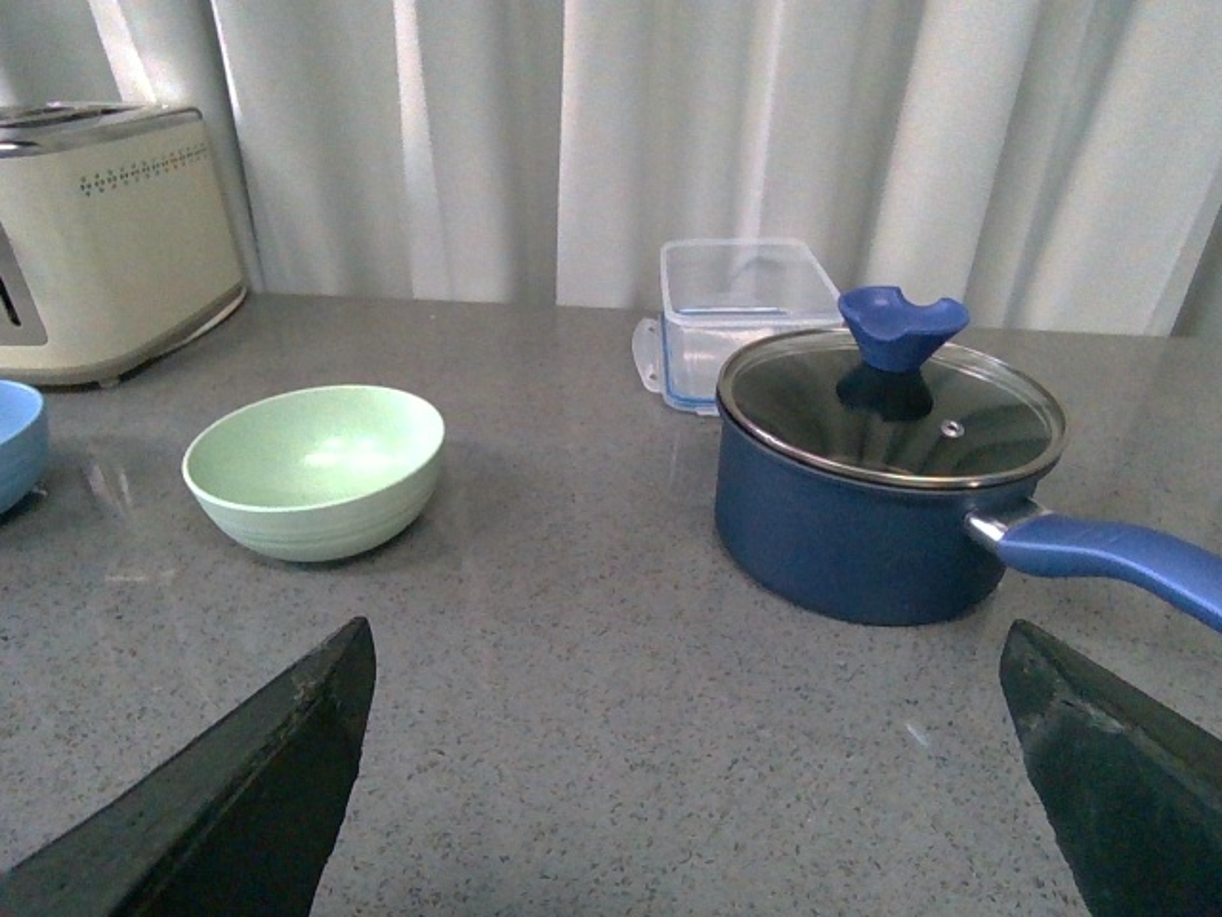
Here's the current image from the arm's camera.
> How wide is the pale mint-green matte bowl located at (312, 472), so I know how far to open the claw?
4.9 in
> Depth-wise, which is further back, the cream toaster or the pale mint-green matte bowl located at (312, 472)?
the cream toaster
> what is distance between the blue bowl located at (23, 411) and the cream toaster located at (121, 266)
7.0 in
